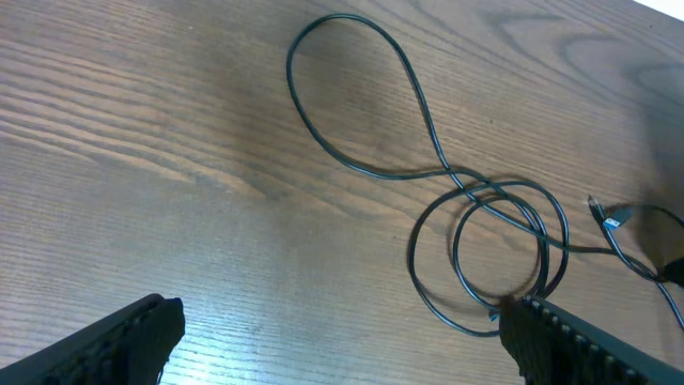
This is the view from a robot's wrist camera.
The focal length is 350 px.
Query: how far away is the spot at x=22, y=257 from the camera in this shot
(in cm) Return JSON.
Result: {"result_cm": 25.3}
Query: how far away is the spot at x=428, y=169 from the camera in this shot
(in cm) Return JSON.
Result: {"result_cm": 34.2}
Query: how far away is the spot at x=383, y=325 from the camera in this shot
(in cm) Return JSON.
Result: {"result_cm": 31.1}
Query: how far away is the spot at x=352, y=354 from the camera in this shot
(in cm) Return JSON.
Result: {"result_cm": 30.2}
